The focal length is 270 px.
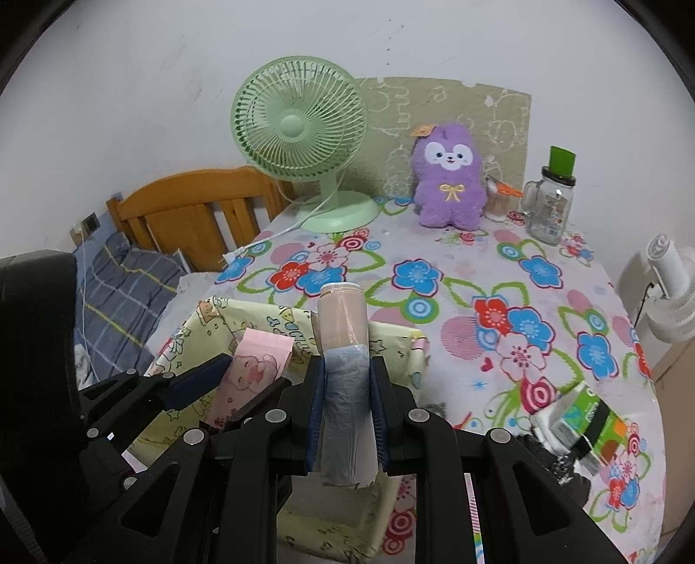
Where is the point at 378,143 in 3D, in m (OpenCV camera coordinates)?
(0.074, -0.337, 0.516)

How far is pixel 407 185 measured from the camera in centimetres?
56.4

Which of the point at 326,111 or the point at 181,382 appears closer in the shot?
the point at 181,382

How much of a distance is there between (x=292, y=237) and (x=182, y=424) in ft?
1.258

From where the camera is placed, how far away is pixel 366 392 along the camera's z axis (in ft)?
0.366

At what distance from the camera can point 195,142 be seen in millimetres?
586

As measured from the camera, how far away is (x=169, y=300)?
728 mm

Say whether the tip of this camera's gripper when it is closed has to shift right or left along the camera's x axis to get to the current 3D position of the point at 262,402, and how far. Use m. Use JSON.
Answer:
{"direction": "left", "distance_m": 0.044}

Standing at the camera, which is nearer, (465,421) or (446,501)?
(446,501)

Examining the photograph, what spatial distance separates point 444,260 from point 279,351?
31.2cm

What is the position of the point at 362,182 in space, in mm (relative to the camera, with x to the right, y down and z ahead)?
(41, -271, 591)

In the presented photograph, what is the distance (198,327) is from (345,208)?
38.6 centimetres

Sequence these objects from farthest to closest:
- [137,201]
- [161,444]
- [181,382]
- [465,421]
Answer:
1. [137,201]
2. [465,421]
3. [161,444]
4. [181,382]

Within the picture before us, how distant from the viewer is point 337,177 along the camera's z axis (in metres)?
0.597

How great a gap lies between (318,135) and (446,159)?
0.236 m

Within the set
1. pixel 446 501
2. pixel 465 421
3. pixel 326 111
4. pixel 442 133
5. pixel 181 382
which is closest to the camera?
pixel 446 501

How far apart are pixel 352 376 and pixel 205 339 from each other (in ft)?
0.568

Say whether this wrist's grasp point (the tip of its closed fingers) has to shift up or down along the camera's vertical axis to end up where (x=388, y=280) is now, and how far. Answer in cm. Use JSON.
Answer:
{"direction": "up", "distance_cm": 6.0}

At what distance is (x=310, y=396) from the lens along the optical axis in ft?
0.294

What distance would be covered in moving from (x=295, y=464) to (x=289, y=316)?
0.147m

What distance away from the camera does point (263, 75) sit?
27.5 centimetres

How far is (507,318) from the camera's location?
292mm

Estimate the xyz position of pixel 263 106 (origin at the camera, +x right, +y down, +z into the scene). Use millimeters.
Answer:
(-122, -283, 309)

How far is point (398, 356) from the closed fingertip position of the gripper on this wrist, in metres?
0.073

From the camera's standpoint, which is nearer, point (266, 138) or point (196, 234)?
point (266, 138)

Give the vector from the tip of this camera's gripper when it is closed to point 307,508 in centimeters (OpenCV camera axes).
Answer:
(-3.1, 13.3, 3.5)

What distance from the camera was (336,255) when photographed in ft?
1.415
